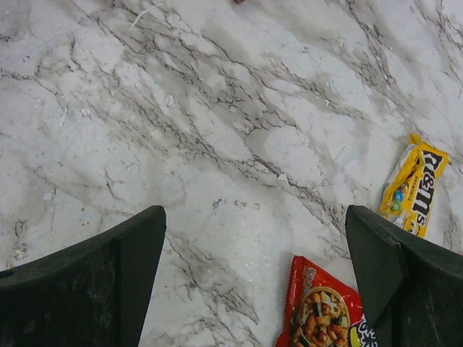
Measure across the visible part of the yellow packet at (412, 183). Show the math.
True size ≈ 4.6 cm
Endpoints: (390, 176), (434, 190)
Size in pixels = √((434 − 390)² + (190 − 176)²) = 46 px
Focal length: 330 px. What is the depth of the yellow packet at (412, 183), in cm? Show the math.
Distance = focal length × true size / size in pixels = 330 × 4.6 / 46 = 33.0 cm
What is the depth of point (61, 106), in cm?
26.6
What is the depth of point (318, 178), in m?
0.32
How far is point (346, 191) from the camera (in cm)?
32.8
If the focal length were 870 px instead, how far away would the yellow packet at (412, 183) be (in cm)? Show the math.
Distance = focal length × true size / size in pixels = 870 × 4.6 / 46 = 87.0 cm
